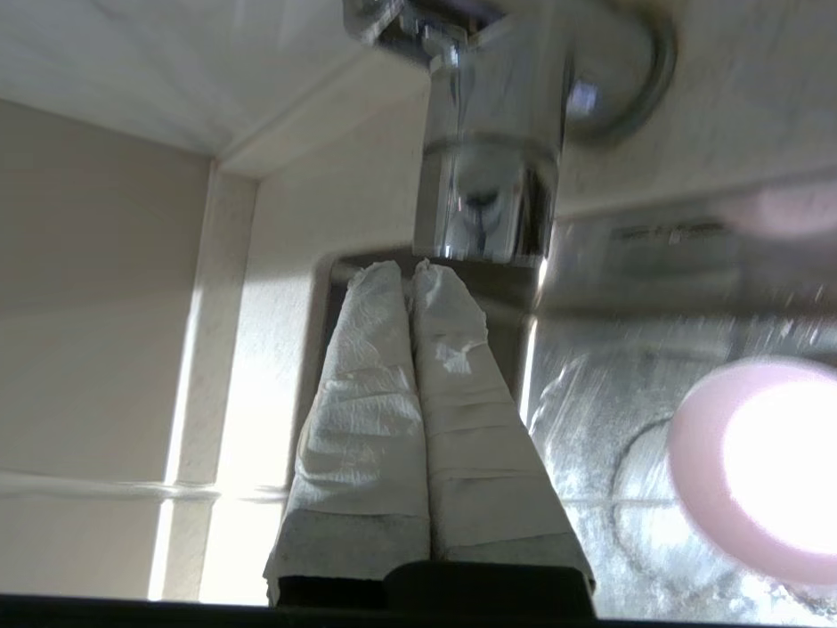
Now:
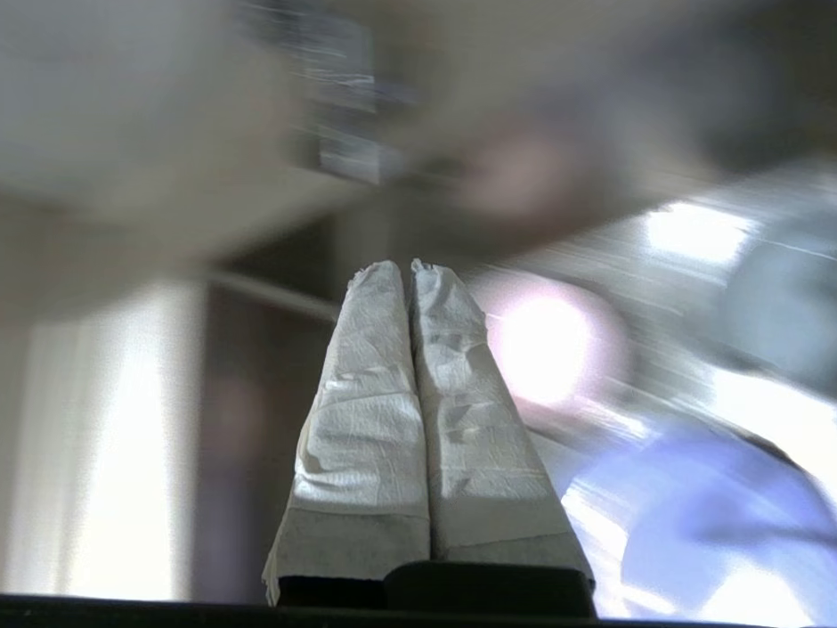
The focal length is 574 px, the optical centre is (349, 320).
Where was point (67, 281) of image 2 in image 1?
[216, 228]
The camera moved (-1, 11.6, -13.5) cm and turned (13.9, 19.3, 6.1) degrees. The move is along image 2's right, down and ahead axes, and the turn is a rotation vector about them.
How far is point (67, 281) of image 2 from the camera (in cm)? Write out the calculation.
Same point in image 1: (216, 228)
Lens distortion: small
With the camera's turn undone = (216, 228) rotated by (-13.9, -19.3, -6.1) degrees = (-16, 394)
Parallax in y = 394 - 281 = 113 px
Pixels from centre = 394 - 320 = 74 px
Depth = (focal length × move down - pixels from centre × move ahead) / parallax = (574 × 11.6 - 74 × (-13.5)) / 113 = (6658.4 - (-999)) / 113 = 7657.4 / 113 = 67.8 cm
